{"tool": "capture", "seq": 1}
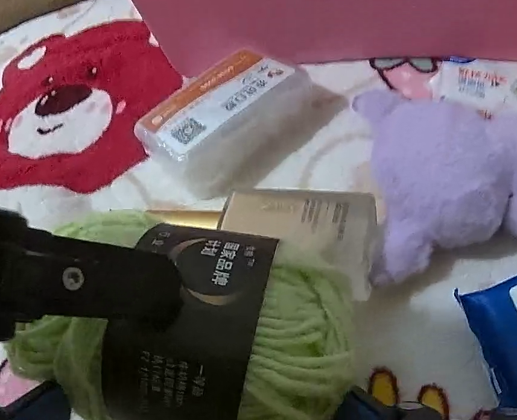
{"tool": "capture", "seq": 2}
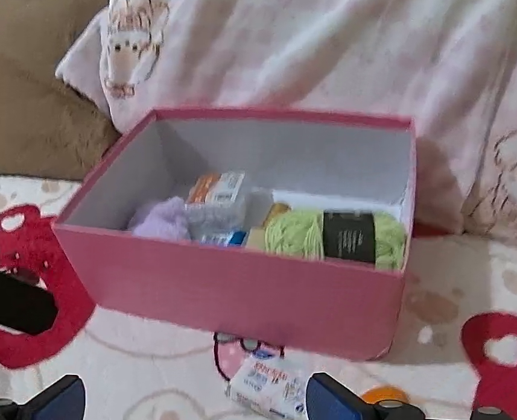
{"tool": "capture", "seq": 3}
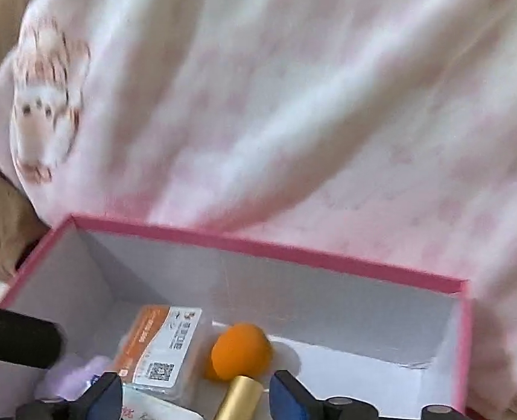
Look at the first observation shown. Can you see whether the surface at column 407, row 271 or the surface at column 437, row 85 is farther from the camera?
the surface at column 437, row 85
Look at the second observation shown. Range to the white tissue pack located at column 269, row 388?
12.0 inches
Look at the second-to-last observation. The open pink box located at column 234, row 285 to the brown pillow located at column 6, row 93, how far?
20.6 inches
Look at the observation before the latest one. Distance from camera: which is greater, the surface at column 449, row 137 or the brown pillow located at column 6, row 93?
the brown pillow located at column 6, row 93
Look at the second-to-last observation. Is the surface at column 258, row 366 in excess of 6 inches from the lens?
yes
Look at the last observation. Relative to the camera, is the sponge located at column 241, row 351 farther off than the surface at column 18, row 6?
no
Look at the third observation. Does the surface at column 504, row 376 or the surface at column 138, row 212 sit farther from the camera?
the surface at column 138, row 212
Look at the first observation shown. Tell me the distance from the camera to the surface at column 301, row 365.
4.7 inches
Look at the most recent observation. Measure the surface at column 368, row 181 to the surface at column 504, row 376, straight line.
6.4 inches
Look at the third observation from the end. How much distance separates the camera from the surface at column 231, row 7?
9.8 inches
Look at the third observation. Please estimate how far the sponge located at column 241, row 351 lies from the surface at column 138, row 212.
5.2 inches
